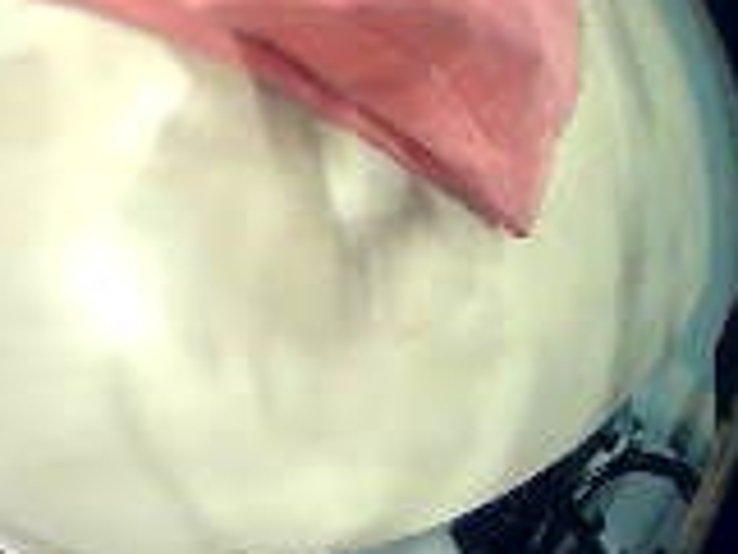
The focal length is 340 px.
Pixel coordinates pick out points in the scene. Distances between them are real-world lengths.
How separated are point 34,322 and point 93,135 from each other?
0.102 metres

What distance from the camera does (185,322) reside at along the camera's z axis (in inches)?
5.70

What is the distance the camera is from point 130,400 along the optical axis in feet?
0.466

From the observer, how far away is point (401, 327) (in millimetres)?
195

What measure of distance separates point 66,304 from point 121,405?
64 mm

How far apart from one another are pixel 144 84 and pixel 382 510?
301 millimetres

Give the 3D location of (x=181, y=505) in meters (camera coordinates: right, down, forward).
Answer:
(-0.098, 0.150, 0.173)

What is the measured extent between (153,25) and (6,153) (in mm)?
92

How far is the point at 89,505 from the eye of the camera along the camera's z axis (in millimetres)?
147

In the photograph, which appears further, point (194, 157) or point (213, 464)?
point (213, 464)

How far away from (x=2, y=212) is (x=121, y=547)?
25.1 cm

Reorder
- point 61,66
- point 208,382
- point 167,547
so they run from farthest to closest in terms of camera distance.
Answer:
point 167,547 > point 208,382 > point 61,66

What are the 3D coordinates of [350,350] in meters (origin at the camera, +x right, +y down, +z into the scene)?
(-0.008, 0.037, 0.186)

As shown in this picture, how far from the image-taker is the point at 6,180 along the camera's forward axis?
0.090m

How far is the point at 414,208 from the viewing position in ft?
0.597

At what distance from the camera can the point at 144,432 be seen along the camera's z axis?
0.491ft

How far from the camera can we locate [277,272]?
0.520 feet

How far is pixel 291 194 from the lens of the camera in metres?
0.153

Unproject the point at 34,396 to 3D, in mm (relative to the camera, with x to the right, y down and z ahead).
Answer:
(-167, 72, 116)

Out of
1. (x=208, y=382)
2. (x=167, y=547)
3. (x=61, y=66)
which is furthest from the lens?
(x=167, y=547)

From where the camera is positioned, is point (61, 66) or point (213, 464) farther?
point (213, 464)

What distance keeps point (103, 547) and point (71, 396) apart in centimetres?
14.7

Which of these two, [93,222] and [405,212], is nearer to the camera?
[93,222]
